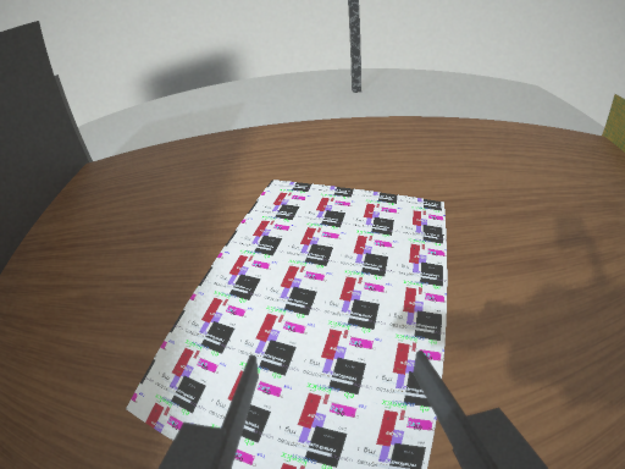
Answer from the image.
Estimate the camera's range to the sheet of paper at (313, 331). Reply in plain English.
From the viewpoint of this photo, the sheet of paper is 8.0in away.
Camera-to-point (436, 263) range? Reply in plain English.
In camera coordinates, point (436, 263) has a depth of 9.4in.
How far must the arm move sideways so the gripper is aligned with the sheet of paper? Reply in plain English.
For the fingers to line up with the sheet of paper, the hand should shift 0.4in left.
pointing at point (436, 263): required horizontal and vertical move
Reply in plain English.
For the TCP to aim directly at point (436, 263), the required in-plane correction is 3.9in right and 0.7in up.
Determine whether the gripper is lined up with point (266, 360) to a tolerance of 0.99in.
No.
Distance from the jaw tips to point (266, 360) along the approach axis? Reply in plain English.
The approach-axis offset between the TCP and point (266, 360) is 2.6in.
